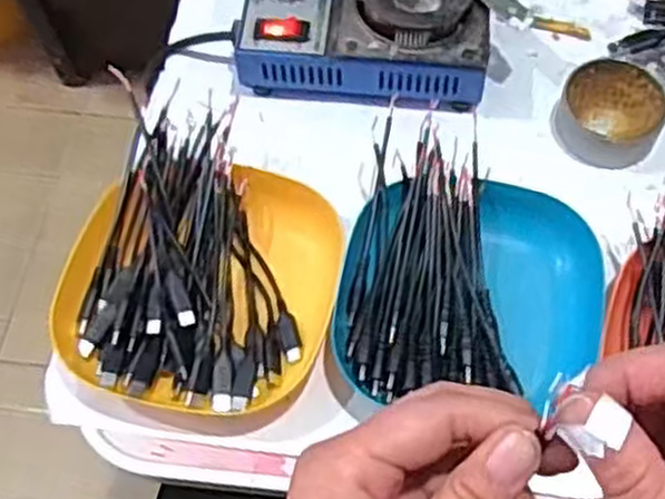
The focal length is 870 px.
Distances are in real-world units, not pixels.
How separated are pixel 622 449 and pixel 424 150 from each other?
0.862 feet

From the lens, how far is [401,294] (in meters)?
0.462

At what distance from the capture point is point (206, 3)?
1.922 feet

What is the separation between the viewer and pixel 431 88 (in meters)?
0.523

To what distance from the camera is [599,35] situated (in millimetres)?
570

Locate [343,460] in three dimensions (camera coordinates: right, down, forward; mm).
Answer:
(4, 64, 267)

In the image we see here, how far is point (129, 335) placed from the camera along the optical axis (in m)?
0.457

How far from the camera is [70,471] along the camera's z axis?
0.965m

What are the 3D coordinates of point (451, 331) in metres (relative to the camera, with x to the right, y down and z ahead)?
(0.064, 0.043, 0.457)

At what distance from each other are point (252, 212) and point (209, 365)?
0.096m

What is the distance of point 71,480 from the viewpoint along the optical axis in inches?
37.85

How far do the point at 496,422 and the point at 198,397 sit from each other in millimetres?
213

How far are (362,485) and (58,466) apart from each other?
780mm

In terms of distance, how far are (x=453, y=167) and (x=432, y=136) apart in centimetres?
2.1

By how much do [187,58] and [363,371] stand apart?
248 millimetres

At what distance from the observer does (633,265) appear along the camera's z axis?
1.490 ft

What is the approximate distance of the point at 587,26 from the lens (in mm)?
575

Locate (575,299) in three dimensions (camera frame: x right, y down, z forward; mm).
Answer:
(132, 27, 461)
